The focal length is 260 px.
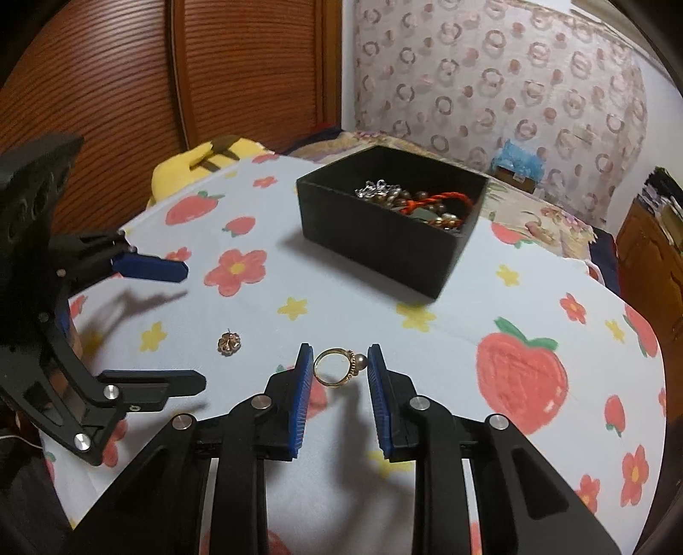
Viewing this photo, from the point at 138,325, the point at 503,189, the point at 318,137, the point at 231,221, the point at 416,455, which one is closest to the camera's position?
the point at 416,455

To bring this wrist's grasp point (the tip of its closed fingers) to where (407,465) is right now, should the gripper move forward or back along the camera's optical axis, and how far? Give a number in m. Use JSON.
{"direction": "back", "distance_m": 0.022}

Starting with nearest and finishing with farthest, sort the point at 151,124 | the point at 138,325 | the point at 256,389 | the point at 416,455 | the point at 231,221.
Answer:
the point at 416,455 < the point at 256,389 < the point at 138,325 < the point at 231,221 < the point at 151,124

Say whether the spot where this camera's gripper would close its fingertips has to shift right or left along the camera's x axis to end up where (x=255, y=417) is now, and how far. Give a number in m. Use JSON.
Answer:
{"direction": "left", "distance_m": 0.027}

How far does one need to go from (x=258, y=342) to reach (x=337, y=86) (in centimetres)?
230.9

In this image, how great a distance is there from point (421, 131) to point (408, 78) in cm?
45.8

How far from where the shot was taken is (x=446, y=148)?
67.36 inches

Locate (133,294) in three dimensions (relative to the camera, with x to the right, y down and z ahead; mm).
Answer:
(-190, 6, 187)

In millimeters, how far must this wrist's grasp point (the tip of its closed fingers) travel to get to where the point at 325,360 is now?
25

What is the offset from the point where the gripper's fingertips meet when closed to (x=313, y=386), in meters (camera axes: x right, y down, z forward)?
(-0.016, 0.018, 0.010)

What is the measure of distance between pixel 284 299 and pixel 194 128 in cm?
86.3

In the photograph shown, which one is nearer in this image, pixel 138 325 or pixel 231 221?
pixel 138 325

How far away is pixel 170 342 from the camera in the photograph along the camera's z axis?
0.513ft

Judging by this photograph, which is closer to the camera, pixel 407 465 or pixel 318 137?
pixel 407 465

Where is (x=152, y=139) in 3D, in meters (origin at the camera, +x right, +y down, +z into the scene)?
(-0.613, -0.483, 0.590)

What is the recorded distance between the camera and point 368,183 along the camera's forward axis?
0.886 ft

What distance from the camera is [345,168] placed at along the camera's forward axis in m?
0.232

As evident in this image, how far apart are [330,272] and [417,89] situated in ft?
6.784

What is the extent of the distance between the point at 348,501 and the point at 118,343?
19.8 cm

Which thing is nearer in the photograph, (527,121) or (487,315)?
(487,315)

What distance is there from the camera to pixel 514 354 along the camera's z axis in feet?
0.478

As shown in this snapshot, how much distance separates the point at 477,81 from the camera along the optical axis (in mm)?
1214

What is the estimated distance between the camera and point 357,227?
0.601ft

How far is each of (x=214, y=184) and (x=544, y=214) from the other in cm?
120.1

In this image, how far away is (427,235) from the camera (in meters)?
0.151

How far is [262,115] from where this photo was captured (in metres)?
0.873

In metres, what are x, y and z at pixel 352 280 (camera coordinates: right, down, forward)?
(0.009, -0.006, 0.195)
